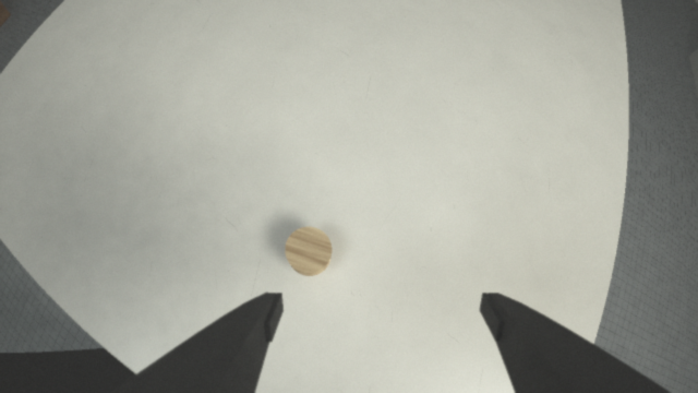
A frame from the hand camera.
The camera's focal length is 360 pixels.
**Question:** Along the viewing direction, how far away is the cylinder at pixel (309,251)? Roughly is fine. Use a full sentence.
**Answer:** The distance from the camera to the cylinder at pixel (309,251) is 25 centimeters.

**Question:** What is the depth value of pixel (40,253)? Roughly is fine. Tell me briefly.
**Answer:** Looking through the camera, pixel (40,253) is about 25 centimeters away.

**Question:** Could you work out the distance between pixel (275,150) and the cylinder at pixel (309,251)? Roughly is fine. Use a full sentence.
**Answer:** Measured point to point, pixel (275,150) and the cylinder at pixel (309,251) are 10 centimeters apart.

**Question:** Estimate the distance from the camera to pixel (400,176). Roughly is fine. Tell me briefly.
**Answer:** The camera is separated from pixel (400,176) by 30 centimeters.

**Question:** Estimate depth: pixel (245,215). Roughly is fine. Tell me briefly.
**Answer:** From the lens, pixel (245,215) is about 28 centimeters away.

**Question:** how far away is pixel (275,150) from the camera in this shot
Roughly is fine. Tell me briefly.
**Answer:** Pixel (275,150) appears at a camera distance of 30 centimeters.

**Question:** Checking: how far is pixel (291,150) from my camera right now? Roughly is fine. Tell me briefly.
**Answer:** Judging by eye, pixel (291,150) is 30 centimeters from the camera.

